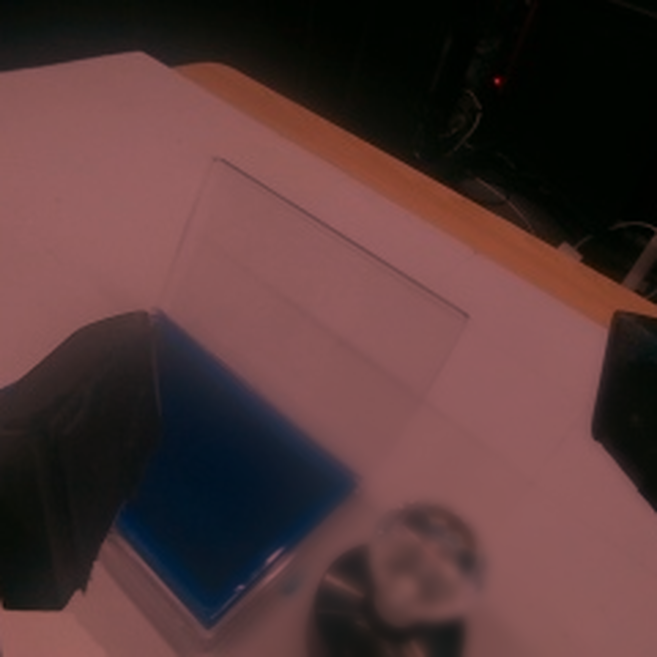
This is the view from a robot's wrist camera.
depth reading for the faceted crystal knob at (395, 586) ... 17 cm
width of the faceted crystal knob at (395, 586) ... 3 cm
